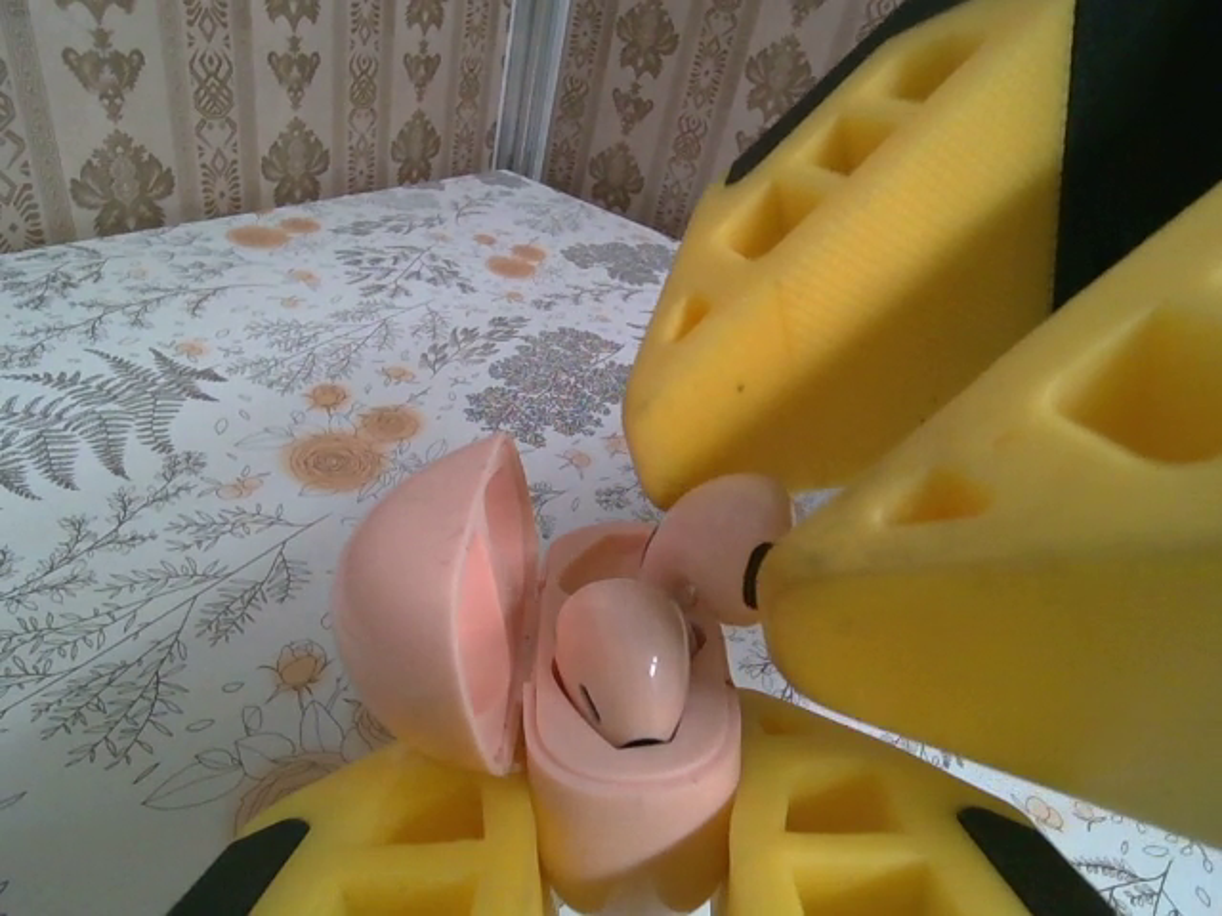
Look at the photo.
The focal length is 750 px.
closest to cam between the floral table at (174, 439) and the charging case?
The charging case.
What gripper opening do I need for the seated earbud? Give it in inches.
0.5 inches.
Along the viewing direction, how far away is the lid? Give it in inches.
2.4 inches.
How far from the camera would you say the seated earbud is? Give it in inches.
2.5 inches.
